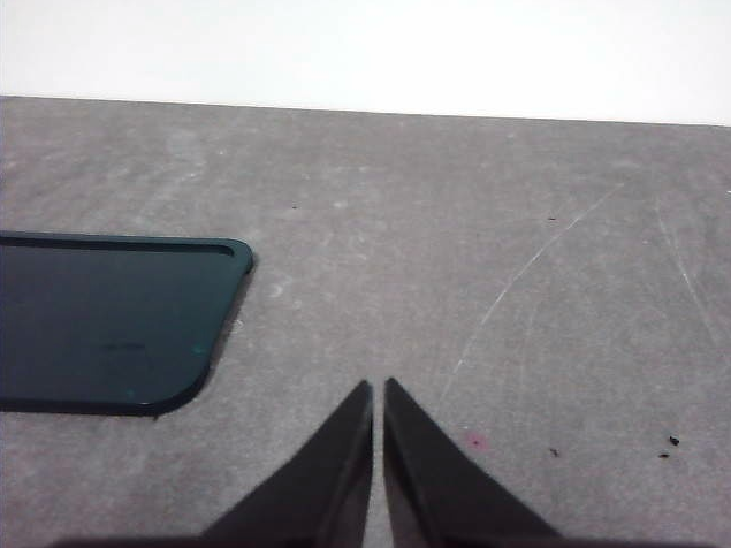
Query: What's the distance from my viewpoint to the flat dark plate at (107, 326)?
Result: The flat dark plate at (107, 326) sits 31.2 cm from the camera.
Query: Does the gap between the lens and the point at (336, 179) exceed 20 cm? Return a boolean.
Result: True
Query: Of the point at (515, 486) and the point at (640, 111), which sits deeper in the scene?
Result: For the point at (515, 486) versus the point at (640, 111), the deeper object is the point at (640, 111).
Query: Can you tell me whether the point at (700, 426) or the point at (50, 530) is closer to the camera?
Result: In the comparison between the point at (700, 426) and the point at (50, 530), the closer to the camera is the point at (50, 530).
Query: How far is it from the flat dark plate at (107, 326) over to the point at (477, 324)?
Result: The actual distance between the flat dark plate at (107, 326) and the point at (477, 324) is close to 22.4 cm.
